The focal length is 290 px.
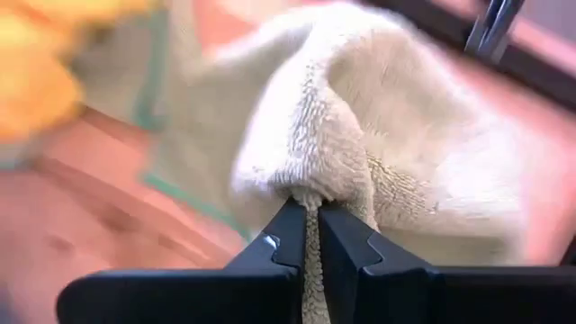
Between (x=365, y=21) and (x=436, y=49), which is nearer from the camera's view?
(x=365, y=21)

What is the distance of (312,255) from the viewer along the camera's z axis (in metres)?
0.095

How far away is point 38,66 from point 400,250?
196 millimetres

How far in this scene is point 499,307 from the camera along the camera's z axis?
3.6cm

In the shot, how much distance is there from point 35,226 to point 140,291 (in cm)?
26.6

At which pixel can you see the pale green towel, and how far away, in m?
[310, 200], 0.097 m

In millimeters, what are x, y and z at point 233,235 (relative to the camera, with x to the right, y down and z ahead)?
(-41, 56, 222)

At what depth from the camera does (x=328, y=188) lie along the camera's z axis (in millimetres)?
98

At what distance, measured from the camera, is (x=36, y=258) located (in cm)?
22.5

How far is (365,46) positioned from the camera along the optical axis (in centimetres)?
13.4

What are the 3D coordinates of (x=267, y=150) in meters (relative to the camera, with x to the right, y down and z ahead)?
(-0.008, -0.004, 0.113)

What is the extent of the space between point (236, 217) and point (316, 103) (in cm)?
13.9

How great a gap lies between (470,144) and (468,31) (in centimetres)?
8.8

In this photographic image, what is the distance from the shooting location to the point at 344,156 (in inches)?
4.09

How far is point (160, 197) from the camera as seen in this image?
8.85 inches

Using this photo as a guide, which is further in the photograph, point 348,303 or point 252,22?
point 252,22

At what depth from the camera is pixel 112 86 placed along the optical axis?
0.702 feet

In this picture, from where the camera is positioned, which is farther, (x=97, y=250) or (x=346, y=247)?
(x=97, y=250)
